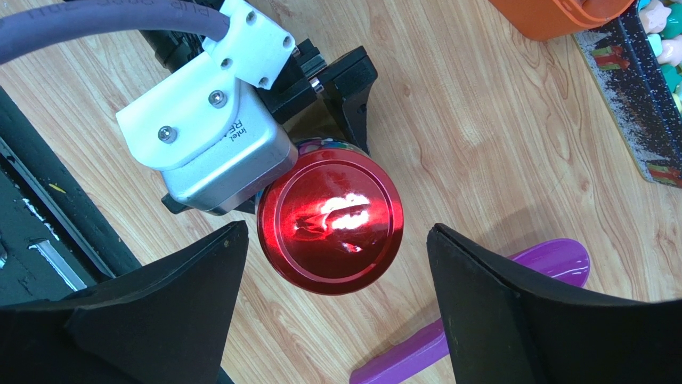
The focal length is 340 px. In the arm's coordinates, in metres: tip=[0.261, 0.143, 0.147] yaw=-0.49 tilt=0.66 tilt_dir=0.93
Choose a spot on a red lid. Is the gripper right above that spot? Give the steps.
Red lid: at (330, 220)
Where the gripper would land: (335, 230)
Gap right in the picture ≈ -0.001 m
Gap up in the picture ≈ 0.005 m
Picture right, in the arm's axes = (cos(yaw), sin(yaw)) = (cos(-0.49), sin(-0.49)) = (0.882, -0.471)
Picture up, in the arm's axes = (-sin(yaw), cos(yaw)) = (0.471, 0.882)
Move = gap right · picture right + gap up · picture up = -0.001 · (0.882, -0.471) + 0.005 · (0.471, 0.882) = (0.001, 0.005) m
Goal = tip + move = (0.261, 0.143) + (0.001, 0.005) = (0.262, 0.148) m
Distance to move = √(0.001² + 0.005²) = 0.005 m
Lined up (within 0.02 m)? 0.005 < 0.02, so yes
